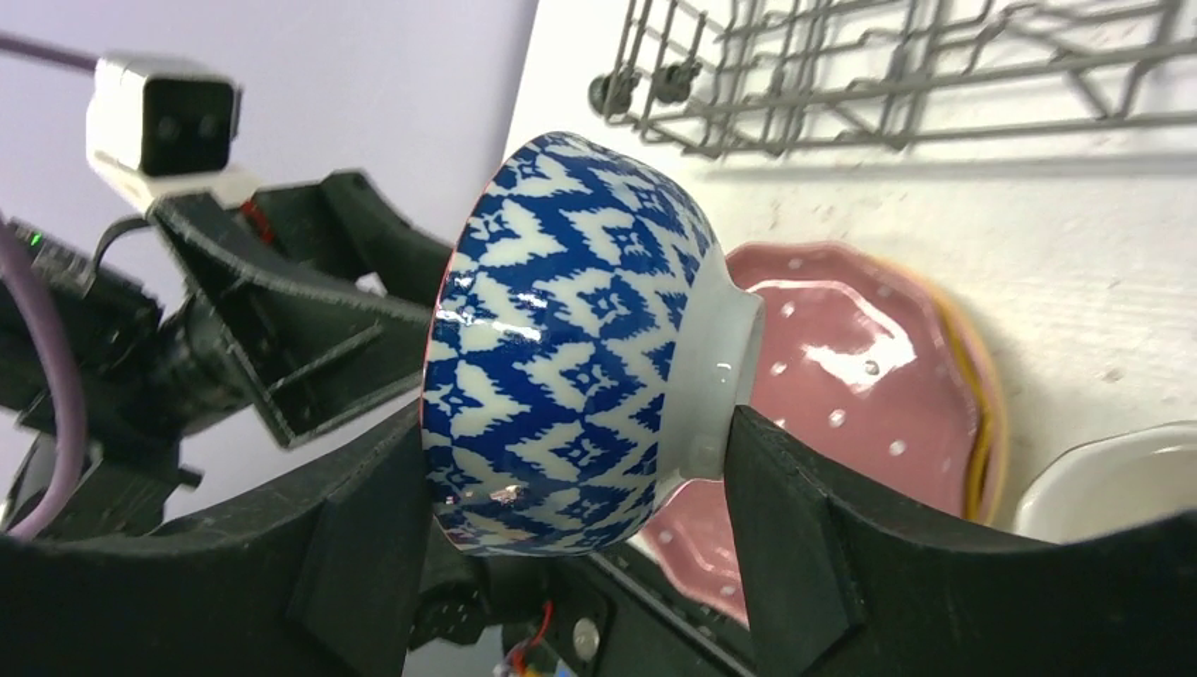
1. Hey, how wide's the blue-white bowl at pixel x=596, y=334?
Around 0.065 m across.
